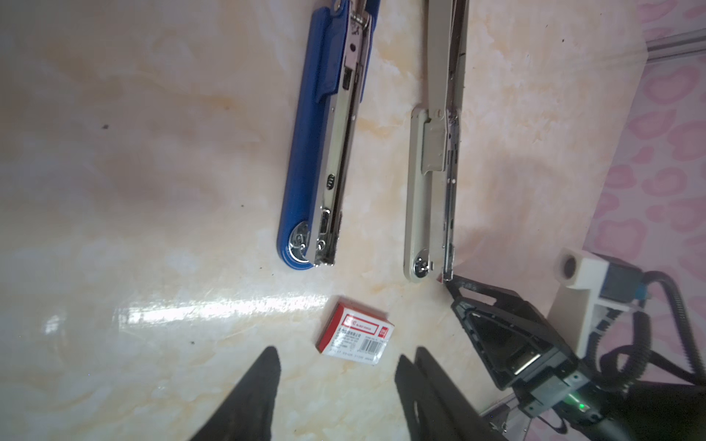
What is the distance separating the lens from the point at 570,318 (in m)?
0.23

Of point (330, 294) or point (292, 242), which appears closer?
point (292, 242)

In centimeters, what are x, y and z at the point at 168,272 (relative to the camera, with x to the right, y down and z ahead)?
(-9.7, 2.7, 13.7)

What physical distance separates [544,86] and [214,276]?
0.42 metres

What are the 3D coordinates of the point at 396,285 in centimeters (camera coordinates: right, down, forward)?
(5.3, 6.1, 24.5)

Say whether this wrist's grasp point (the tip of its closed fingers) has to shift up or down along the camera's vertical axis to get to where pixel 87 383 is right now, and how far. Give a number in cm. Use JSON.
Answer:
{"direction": "down", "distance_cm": 2.9}

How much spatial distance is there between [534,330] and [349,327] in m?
0.16

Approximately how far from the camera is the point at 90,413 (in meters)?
0.13

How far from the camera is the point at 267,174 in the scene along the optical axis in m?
0.15

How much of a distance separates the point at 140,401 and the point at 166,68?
0.562ft

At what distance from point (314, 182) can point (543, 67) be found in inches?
13.27

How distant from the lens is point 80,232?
0.12 m

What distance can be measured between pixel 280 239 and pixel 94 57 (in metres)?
0.12

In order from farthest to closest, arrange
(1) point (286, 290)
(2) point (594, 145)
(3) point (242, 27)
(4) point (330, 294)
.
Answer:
(2) point (594, 145)
(4) point (330, 294)
(1) point (286, 290)
(3) point (242, 27)

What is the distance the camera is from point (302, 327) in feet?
0.64

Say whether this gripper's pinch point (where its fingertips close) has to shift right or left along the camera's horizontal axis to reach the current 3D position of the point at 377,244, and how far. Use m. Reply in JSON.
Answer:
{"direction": "right", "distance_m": 0.030}

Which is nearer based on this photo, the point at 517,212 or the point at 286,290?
the point at 286,290

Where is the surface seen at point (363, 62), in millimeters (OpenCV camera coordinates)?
(12, -85, 143)

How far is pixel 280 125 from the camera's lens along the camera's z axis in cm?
15.2

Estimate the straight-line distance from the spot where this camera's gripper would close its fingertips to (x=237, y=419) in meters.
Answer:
0.04

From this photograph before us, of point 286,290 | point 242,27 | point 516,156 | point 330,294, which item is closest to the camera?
point 242,27

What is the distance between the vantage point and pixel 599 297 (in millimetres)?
213

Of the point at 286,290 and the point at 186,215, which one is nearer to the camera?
the point at 186,215

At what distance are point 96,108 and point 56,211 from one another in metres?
0.05

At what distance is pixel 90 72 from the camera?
0.11 m

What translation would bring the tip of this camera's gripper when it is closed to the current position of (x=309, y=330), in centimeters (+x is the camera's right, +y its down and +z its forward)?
(-2.7, 3.2, 10.5)

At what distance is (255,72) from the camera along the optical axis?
139 mm
